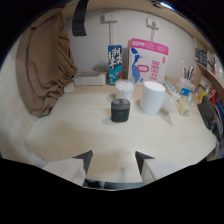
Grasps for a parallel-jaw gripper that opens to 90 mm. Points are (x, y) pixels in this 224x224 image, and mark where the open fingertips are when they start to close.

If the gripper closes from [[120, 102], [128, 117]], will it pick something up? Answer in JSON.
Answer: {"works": true}

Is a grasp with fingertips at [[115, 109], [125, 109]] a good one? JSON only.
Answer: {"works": false, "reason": "too_narrow"}

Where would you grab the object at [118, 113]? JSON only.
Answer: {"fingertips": [[106, 110], [133, 108]]}

